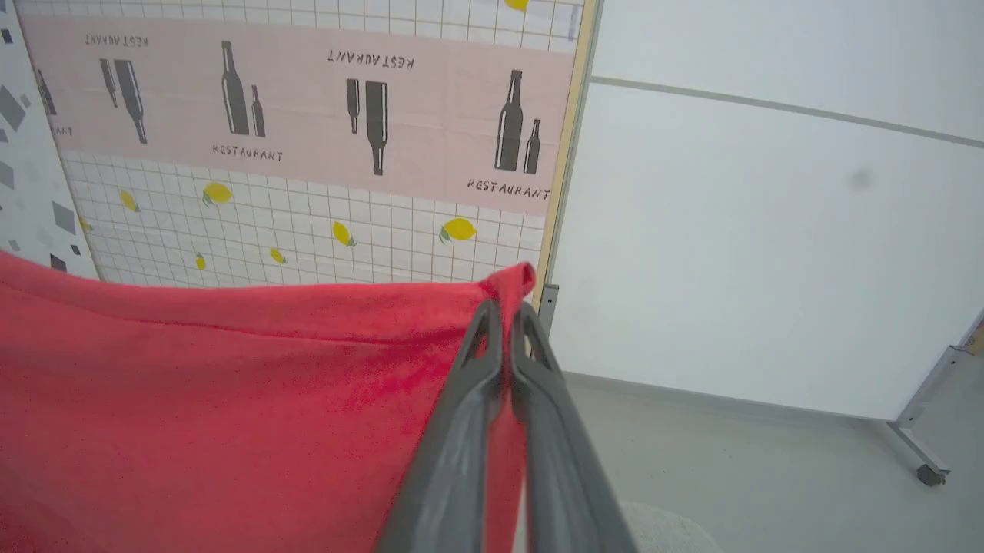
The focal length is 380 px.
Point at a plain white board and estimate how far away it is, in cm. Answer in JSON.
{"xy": [770, 262], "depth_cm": 94.2}
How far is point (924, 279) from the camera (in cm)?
90.4
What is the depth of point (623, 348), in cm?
111.0
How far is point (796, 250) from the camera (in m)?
0.919
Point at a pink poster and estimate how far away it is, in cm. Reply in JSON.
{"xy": [408, 116], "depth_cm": 76.2}
